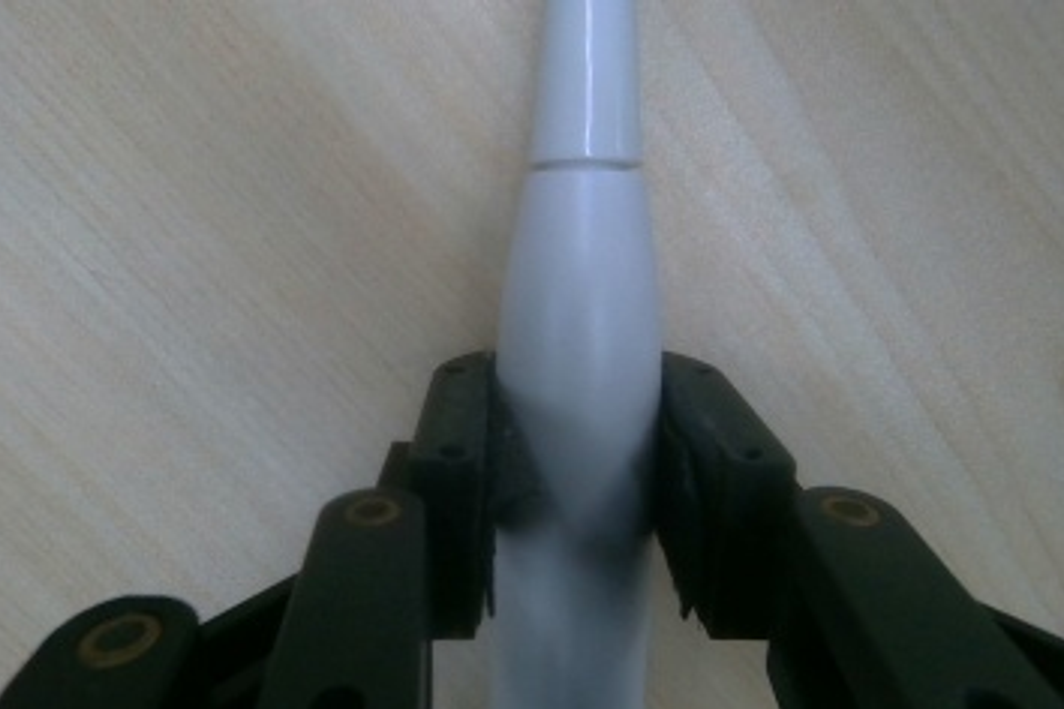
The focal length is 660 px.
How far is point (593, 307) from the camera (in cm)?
8.0
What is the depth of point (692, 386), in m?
0.09
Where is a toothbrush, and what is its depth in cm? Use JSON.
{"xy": [578, 331], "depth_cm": 8.0}
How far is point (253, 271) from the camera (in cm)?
11.1
